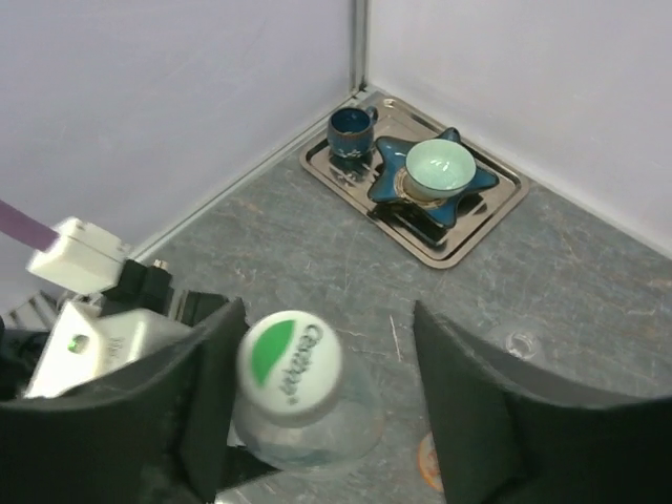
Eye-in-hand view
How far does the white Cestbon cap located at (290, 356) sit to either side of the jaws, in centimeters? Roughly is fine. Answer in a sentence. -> Taken left-right from the claw, the white Cestbon cap located at (290, 356) is located 1 cm to the left.
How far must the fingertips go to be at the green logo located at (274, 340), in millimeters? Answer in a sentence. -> From the fingertips, the distance to the green logo located at (274, 340) comes to 34 mm.
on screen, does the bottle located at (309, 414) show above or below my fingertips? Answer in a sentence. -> The bottle located at (309, 414) appears below the fingertips in the picture.
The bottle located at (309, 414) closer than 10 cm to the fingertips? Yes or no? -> yes
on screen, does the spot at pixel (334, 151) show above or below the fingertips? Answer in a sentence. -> The spot at pixel (334, 151) appears above the fingertips in the image.
